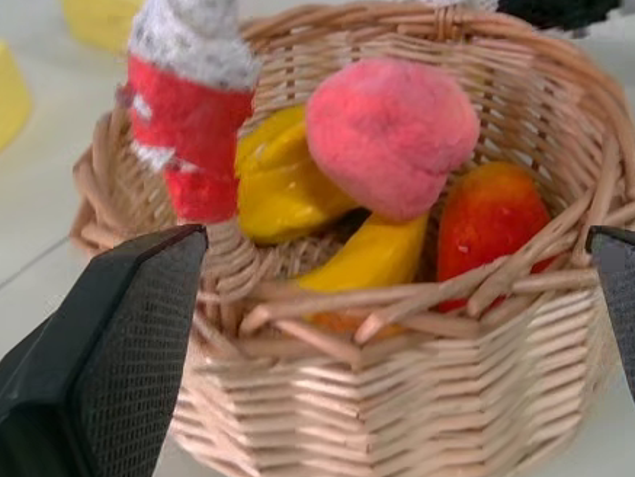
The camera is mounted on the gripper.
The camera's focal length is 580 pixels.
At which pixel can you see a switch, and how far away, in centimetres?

no switch in view

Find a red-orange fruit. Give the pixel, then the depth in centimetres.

(491, 217), 22.3 centimeters

